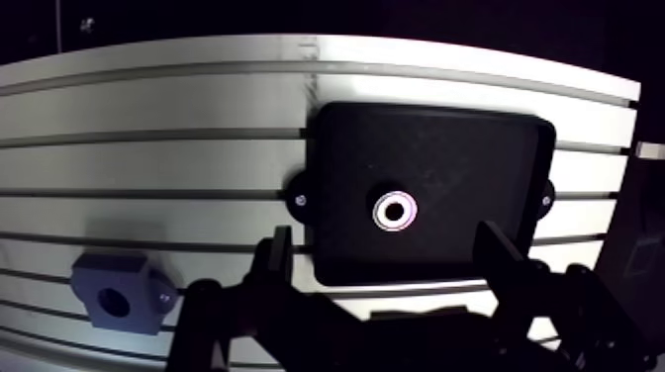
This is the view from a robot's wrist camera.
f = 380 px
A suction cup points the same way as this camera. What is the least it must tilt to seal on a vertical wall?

68°

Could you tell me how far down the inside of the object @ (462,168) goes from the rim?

0.5 inches

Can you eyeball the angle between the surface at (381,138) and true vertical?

89°

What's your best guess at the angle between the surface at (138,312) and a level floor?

1°

